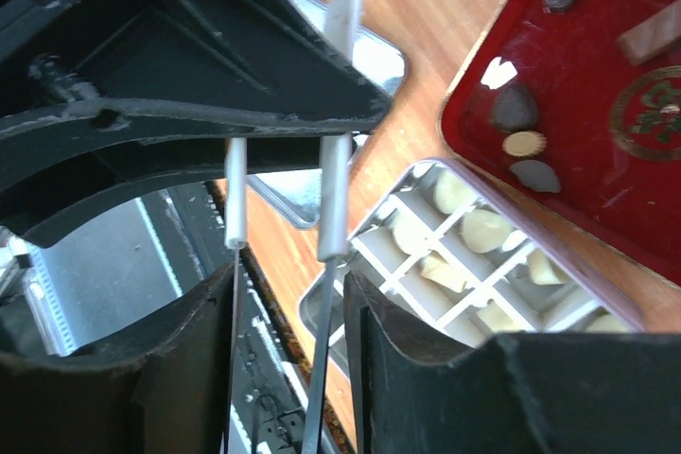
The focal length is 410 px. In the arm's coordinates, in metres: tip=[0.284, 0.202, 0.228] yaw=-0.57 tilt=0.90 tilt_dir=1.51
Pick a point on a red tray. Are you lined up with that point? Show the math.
Red tray: at (637, 199)
Spot straight below the gripper: (425, 225)
Gap right in the image ~ 0.122 m
Gap up in the image ~ 0.020 m
Image right, in the arm's axes = (cos(yaw), sin(yaw)) = (cos(-0.57), sin(-0.57)) = (0.842, -0.540)
Image up, in the arm's axes = (-sin(yaw), cos(yaw)) = (0.540, 0.842)
Move = gap right * image right + gap up * image up = 0.122 * (0.842, -0.540) + 0.020 * (0.540, 0.842) = (0.114, -0.049) m
Goal = tip + move = (0.284, 0.202) + (0.114, -0.049) = (0.398, 0.153) m
Length of the move = sqrt(0.114**2 + (-0.049)**2) = 0.124 m
Lined up (within 0.02 m)? 0.124 >= 0.02, so no
